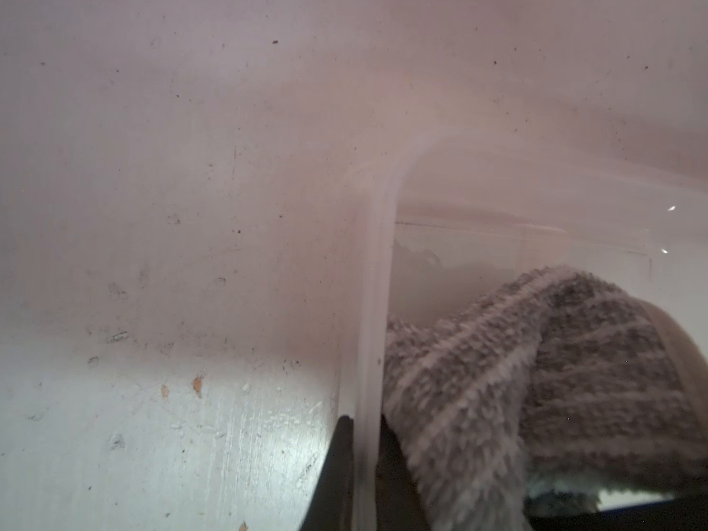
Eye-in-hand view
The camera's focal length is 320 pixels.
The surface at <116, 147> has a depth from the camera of 12 cm.
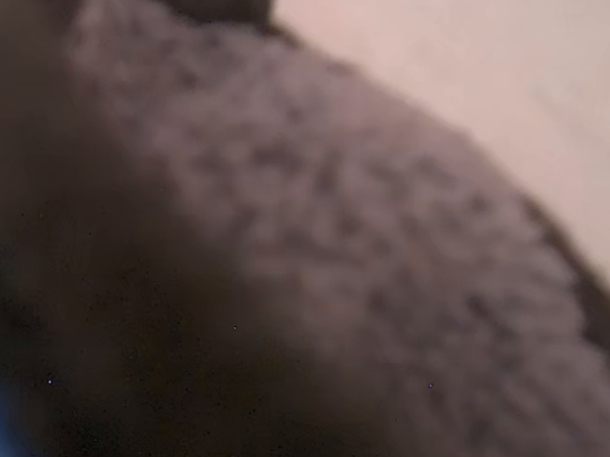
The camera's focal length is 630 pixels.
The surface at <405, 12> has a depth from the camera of 8 cm.
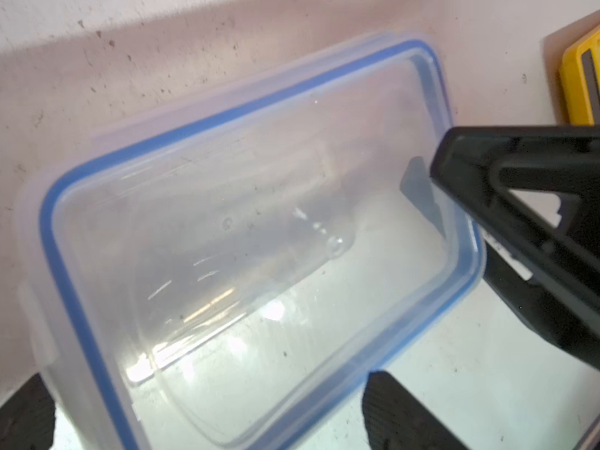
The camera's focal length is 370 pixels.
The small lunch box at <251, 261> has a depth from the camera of 15 cm.
